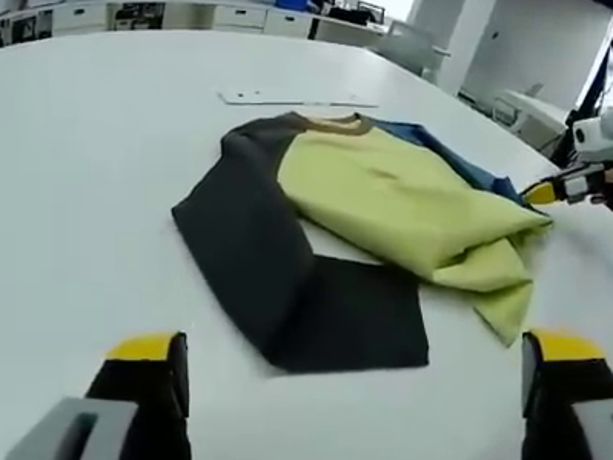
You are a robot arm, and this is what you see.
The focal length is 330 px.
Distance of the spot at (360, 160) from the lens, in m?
0.363 metres
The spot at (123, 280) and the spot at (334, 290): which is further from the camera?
the spot at (334, 290)
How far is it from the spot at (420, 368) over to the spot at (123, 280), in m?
0.198 metres
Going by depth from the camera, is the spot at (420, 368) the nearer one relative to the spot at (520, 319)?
yes
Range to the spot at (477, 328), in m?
0.216 metres
